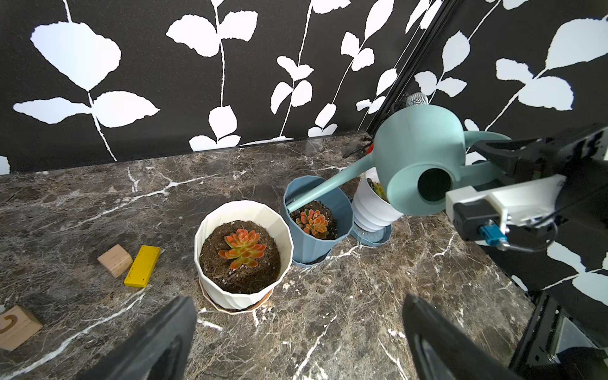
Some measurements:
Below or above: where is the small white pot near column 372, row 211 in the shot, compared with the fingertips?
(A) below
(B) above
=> B
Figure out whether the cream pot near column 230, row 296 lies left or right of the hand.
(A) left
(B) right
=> A
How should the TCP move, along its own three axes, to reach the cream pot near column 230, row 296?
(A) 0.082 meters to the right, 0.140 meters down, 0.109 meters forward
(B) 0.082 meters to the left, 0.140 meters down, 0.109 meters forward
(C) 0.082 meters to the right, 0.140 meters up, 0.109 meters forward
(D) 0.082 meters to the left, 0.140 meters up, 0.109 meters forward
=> B
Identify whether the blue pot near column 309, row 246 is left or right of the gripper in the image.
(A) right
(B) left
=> A
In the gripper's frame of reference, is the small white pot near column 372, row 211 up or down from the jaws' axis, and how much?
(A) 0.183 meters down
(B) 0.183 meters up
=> A
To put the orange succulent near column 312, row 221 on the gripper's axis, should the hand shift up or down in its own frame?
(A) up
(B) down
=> B
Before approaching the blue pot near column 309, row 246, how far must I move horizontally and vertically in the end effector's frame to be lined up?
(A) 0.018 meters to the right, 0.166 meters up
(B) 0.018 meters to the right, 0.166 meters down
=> B
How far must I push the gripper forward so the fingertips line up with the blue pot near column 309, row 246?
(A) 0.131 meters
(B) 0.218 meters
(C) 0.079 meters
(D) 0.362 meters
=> B
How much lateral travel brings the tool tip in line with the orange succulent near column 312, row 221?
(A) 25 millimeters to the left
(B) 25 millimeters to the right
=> B
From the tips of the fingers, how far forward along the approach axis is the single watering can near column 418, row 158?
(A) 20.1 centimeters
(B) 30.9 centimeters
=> A
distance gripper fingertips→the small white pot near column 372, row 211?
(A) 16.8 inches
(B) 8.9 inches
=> A
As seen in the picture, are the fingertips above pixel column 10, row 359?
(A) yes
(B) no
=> A
